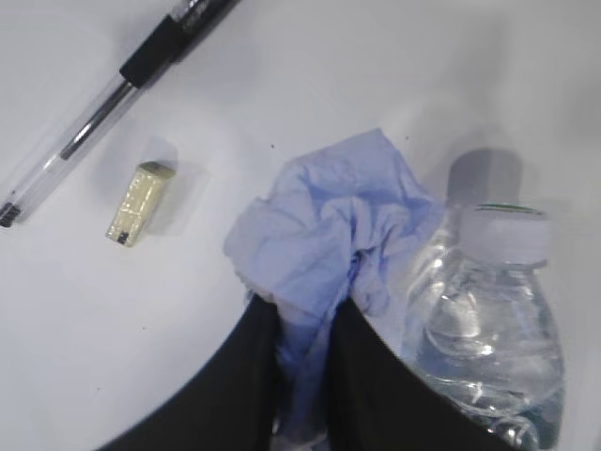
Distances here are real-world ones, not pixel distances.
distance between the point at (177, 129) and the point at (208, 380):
14.0 cm.
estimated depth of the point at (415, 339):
20.3 cm.
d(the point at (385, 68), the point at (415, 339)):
11.8 cm.
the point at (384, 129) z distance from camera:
20.0 cm.
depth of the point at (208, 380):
7.8 cm.
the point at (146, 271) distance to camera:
21.2 cm.
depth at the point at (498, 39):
19.2 cm.
